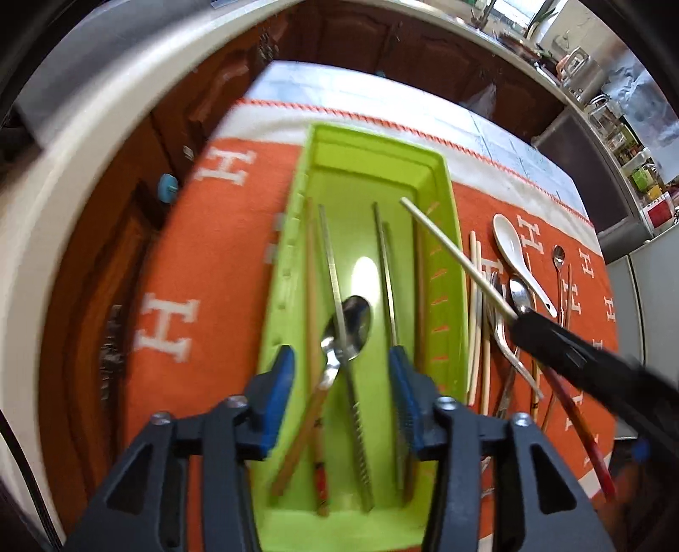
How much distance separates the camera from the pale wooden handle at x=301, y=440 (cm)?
14 cm
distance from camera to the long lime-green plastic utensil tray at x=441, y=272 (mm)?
175 mm
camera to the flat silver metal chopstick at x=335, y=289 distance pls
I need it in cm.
18 cm
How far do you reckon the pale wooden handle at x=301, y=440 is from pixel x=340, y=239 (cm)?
14 cm
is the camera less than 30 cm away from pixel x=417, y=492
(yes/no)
yes
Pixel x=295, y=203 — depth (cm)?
16 cm
